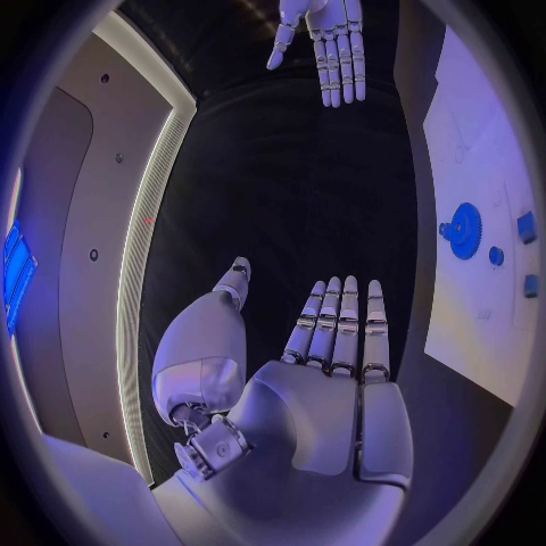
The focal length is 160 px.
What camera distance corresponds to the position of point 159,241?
94.4 centimetres

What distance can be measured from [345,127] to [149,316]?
147.3 centimetres

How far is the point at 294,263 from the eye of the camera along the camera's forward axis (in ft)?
1.788

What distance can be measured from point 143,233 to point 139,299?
0.430 m

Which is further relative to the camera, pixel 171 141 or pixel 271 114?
pixel 171 141

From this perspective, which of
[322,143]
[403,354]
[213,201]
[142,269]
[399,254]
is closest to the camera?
[403,354]

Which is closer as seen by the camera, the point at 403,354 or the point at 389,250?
the point at 403,354

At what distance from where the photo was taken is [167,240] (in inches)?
35.28

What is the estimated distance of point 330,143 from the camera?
52.6 cm

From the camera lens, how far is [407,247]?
1.330 ft

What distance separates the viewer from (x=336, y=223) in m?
0.510

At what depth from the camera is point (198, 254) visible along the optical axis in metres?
0.747

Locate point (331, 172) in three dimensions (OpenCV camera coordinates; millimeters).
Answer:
(212, -305, 514)

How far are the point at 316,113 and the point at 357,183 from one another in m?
0.374

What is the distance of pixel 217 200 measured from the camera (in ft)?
2.403

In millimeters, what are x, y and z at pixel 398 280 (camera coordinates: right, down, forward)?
(388, 17, 396)

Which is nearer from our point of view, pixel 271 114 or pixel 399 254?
pixel 399 254

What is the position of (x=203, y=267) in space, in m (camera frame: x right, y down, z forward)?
(-0.357, -0.023, 0.723)

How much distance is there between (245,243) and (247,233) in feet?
0.117

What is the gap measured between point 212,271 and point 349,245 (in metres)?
0.592

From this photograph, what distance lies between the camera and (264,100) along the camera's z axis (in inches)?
27.33

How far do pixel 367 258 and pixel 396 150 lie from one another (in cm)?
37.5

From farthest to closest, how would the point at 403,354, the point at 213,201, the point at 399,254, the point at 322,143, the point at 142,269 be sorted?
the point at 142,269
the point at 213,201
the point at 322,143
the point at 399,254
the point at 403,354
